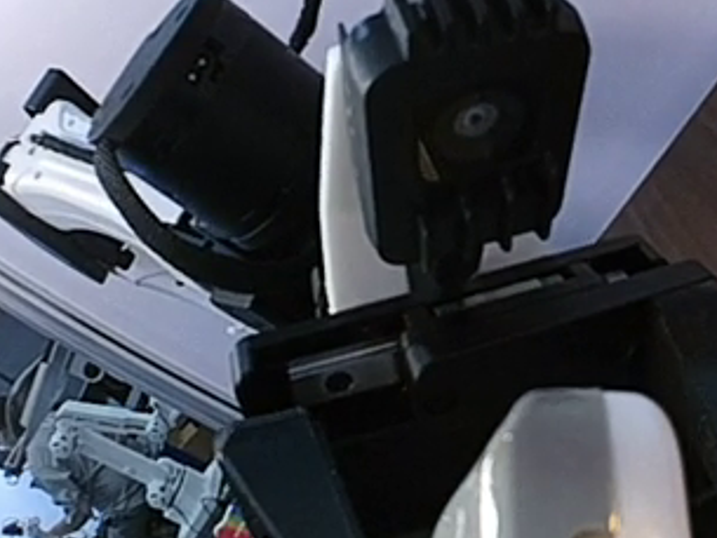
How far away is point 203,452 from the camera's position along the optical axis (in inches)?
59.04

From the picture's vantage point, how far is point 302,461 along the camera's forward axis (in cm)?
14.3

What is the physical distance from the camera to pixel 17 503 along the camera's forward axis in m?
3.840

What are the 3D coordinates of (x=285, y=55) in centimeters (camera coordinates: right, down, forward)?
(-2.1, -5.8, 21.5)

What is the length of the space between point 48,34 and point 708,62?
0.616 metres

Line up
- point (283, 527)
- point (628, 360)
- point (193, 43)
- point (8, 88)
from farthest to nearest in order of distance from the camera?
point (8, 88) → point (193, 43) → point (628, 360) → point (283, 527)

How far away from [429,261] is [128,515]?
11.663 ft

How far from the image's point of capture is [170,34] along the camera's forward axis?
0.670 feet

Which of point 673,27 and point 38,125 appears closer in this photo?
point 38,125

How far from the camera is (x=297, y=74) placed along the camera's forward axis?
21.5cm

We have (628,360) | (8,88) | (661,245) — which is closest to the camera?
(628,360)

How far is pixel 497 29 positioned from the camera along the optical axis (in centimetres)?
10.3

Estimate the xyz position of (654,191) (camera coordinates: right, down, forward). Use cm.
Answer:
(25.0, -6.5, 64.1)

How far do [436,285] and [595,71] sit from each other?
0.577 meters

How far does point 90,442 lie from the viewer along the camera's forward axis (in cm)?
140.4

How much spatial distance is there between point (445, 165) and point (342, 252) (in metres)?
0.059

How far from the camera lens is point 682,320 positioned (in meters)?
0.150

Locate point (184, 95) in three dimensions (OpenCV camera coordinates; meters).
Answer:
(-0.046, -0.043, 0.199)

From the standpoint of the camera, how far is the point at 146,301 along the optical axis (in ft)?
2.630

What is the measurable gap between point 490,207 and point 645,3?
2.001 ft

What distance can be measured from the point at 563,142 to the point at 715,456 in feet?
0.219

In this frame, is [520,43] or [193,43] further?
[193,43]

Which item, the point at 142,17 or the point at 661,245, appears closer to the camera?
the point at 661,245
